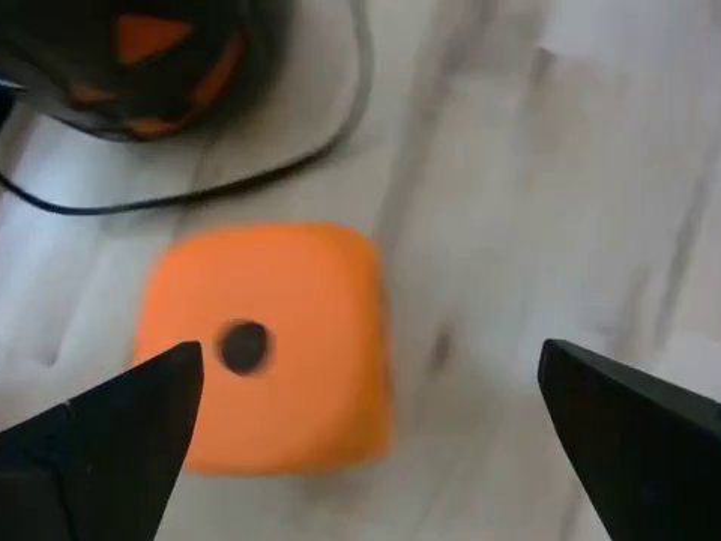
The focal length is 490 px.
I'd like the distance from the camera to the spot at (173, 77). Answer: 18.9 centimetres.
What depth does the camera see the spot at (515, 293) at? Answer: 22.1 centimetres.
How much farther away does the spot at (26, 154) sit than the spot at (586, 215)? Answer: 4.3 centimetres.
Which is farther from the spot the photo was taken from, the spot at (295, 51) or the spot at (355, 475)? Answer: The spot at (295, 51).
